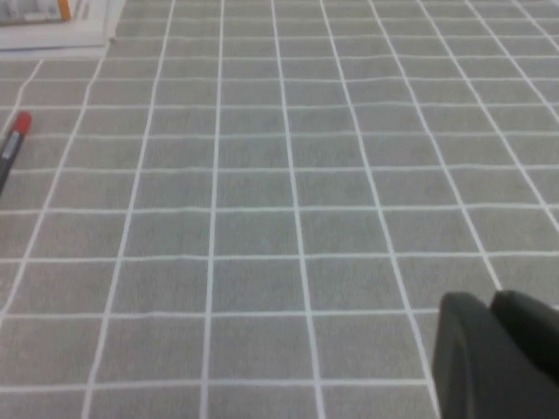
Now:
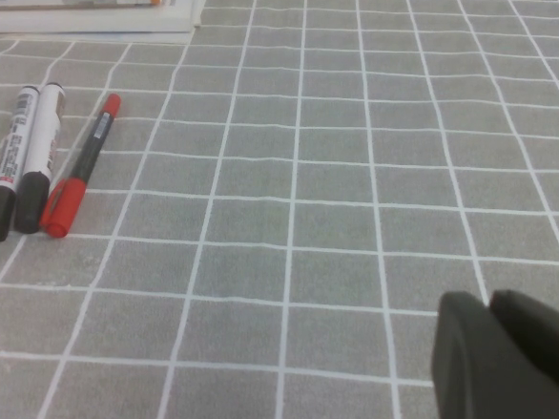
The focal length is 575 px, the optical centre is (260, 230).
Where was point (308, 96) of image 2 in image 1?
[227, 105]
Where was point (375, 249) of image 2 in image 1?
[296, 253]
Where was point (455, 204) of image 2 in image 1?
[373, 204]
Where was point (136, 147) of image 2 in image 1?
[49, 165]
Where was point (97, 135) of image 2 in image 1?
[6, 154]
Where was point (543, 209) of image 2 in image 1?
[456, 203]
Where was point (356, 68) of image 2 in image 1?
[273, 75]
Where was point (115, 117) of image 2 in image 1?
[26, 136]
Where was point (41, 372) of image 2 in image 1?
out of view
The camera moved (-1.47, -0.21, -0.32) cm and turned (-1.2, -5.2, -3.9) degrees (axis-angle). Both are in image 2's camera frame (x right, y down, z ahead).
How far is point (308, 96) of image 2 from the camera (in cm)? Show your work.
In image 1: (227, 105)
Lens distortion: small
Corrected for the turn = (227, 105) rotated by (1.2, 5.2, 3.9) degrees = (288, 92)
Shift in x = 288 - 308 = -20 px
Pixels from centre = 288 - 260 = 28 px
Depth = (focal length * move right - pixels from centre * move ahead) / shift = (575 * (-1.47) - 28 * (-0.32)) / (-20) = (-845.25 - (-8.96)) / (-20) = -836.29 / (-20) = 41.8 cm
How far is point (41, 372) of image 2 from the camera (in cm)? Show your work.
In image 1: out of view, so can't triangulate
Estimated depth ≈ 25.3 cm
